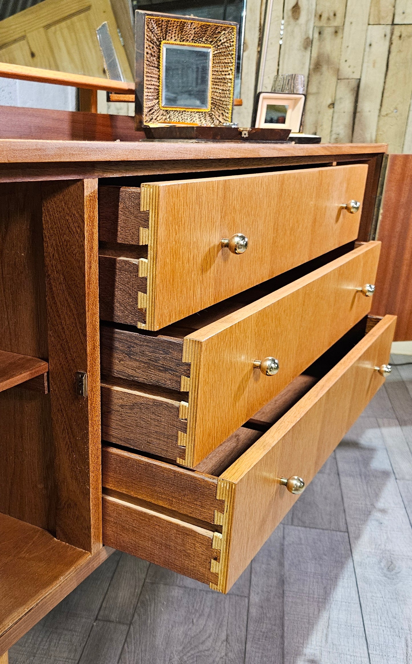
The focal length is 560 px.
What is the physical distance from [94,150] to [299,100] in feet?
2.91

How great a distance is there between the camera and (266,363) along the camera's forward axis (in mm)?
689

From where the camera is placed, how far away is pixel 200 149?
589 millimetres

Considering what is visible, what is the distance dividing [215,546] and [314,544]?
51 centimetres

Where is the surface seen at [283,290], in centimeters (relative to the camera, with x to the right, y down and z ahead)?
(11, -6, 78)

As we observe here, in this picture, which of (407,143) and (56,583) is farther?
(407,143)

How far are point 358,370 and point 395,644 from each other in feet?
1.45

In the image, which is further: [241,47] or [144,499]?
[241,47]

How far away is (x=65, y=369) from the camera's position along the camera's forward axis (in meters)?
0.58

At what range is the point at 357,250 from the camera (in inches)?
44.6

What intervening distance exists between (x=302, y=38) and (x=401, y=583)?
1.81 meters

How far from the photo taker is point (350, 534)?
107 centimetres

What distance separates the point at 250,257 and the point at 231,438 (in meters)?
0.27

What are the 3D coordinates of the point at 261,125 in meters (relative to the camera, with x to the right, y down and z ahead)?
(0.12, -0.44, 1.20)

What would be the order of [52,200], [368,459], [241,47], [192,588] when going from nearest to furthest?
1. [52,200]
2. [192,588]
3. [241,47]
4. [368,459]

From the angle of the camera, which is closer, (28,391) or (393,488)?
(28,391)

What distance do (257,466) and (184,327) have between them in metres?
0.18

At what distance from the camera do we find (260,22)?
1.95 metres

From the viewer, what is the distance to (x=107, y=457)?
25.2 inches

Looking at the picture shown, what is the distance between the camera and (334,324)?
1021mm

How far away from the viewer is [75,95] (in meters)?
1.15

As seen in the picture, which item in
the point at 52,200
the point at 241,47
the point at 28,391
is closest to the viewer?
the point at 52,200

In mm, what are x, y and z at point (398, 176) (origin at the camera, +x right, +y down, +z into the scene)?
(518, -417, 1497)
